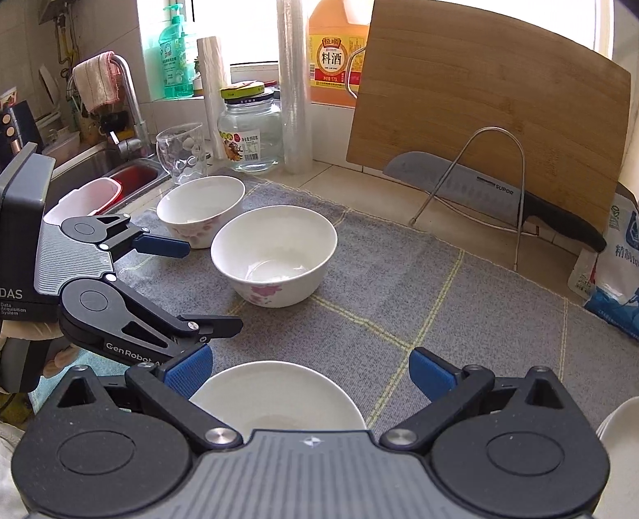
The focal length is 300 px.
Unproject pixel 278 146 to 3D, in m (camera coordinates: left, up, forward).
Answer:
(0.067, 0.188, 0.485)

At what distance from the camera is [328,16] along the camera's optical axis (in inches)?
14.51

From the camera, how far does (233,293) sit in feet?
0.945

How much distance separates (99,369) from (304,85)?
44.0 centimetres

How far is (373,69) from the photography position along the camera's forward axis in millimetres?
335

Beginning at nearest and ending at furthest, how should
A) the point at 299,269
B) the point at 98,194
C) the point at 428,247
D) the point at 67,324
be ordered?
the point at 67,324 → the point at 299,269 → the point at 428,247 → the point at 98,194

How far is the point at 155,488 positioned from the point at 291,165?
49.2cm

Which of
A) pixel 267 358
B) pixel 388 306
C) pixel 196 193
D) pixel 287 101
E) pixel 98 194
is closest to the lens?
pixel 267 358

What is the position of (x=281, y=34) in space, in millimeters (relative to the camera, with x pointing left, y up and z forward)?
(51, 322, 349)

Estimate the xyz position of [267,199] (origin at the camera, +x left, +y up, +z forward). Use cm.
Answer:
(7.2, 8.4, 42.0)

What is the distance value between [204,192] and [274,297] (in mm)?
210

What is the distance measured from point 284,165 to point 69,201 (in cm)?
49.8

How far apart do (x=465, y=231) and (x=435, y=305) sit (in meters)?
0.143

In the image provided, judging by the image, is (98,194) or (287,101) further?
(98,194)

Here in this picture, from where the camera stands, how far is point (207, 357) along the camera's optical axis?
0.392ft

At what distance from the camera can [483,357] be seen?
229 millimetres

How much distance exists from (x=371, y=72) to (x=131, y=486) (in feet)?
1.389

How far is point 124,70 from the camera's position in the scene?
483 mm

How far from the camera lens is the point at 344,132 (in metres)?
0.470

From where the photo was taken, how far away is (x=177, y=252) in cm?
25.7

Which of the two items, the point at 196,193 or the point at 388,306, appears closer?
the point at 388,306

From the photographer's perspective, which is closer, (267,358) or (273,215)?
(267,358)

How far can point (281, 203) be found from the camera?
40.7cm
